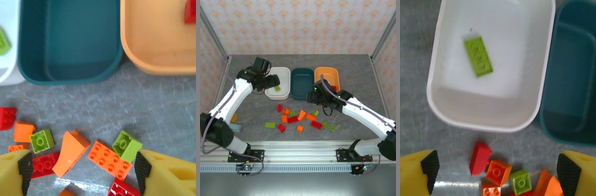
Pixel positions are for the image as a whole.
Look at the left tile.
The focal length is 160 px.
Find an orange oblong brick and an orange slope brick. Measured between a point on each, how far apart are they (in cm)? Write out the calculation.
Orange oblong brick: pixel (109, 160), depth ≈ 24.2 cm
Orange slope brick: pixel (71, 153), depth ≈ 24.1 cm
Gap across the image ≈ 6.0 cm
Depth gap = 24.2 - 24.1 = 0.1 cm
Distance = √(gap across the image² + depth gap²) = √(6.0² + 0.1²) = 6.0 cm
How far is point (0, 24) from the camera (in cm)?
35.5
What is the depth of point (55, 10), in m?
0.310
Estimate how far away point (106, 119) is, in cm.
26.0
